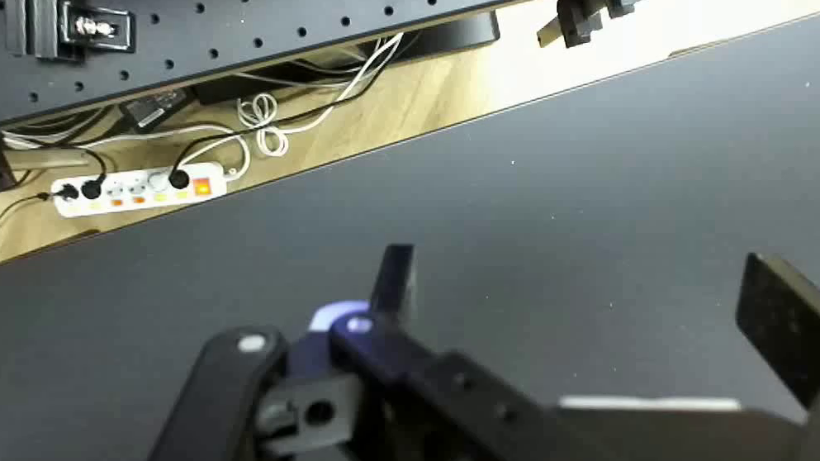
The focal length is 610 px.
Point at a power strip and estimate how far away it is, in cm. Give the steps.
Position in the image: (140, 188)
Endpoints: (53, 199), (228, 180)
Apparent span = √((228 − 53)² + (199 − 180)²) = 176 px
Real span ≈ 34.0 cm
Distance = focal length × real span / apparent span = 610 × 34.0 / 176 = 117.8 cm
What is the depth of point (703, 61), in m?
0.514
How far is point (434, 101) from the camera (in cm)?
136.6
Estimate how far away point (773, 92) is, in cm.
52.0
